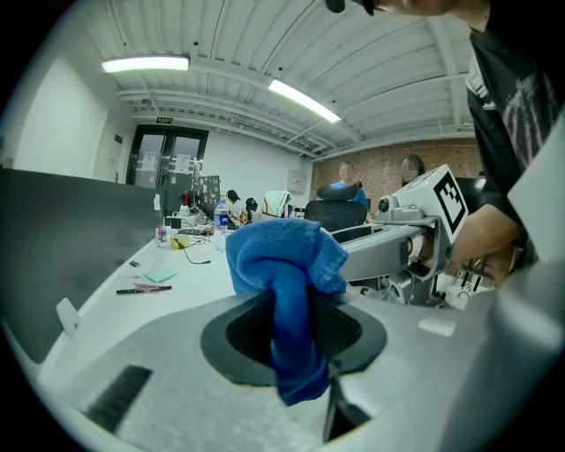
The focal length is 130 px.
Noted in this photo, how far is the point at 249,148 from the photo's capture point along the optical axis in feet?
10.765

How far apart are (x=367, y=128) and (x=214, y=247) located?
3534mm

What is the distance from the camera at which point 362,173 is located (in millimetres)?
2736

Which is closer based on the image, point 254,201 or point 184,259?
point 184,259

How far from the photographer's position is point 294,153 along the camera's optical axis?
3.926m

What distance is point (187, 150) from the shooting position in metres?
2.623

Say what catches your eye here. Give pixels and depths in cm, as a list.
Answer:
- blue cloth [287,264]: 9.1 cm

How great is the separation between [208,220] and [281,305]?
1.312 m

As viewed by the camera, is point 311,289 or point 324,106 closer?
point 311,289

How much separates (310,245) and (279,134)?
3831mm

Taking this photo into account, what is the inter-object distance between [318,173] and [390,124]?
2410 millimetres

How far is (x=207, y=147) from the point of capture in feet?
9.208

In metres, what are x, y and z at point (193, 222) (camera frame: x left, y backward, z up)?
(0.774, -0.985, 0.010)

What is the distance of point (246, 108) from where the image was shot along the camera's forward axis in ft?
6.625

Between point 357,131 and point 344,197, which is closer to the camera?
point 344,197

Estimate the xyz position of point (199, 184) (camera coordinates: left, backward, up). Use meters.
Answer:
(0.750, -1.005, 0.329)

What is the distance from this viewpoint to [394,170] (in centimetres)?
211.1

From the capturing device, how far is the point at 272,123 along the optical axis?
2475 mm
